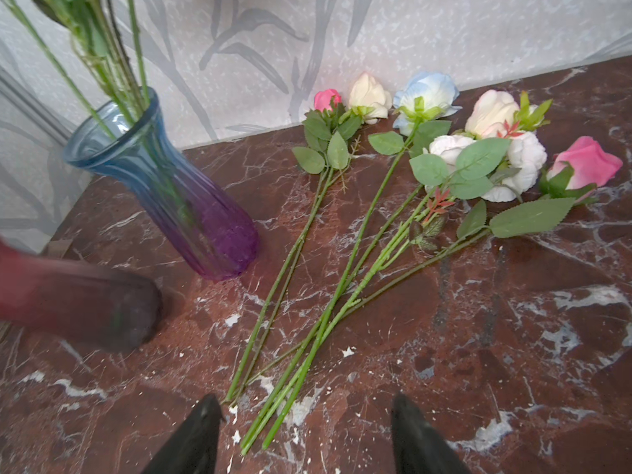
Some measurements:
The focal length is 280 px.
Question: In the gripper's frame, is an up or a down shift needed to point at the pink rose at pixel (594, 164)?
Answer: up

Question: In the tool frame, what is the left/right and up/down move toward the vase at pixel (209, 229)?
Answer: 4.3 inches left, 2.1 inches down

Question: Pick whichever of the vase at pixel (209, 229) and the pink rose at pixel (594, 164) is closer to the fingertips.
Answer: the vase

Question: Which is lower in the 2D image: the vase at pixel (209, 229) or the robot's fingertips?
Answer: the robot's fingertips

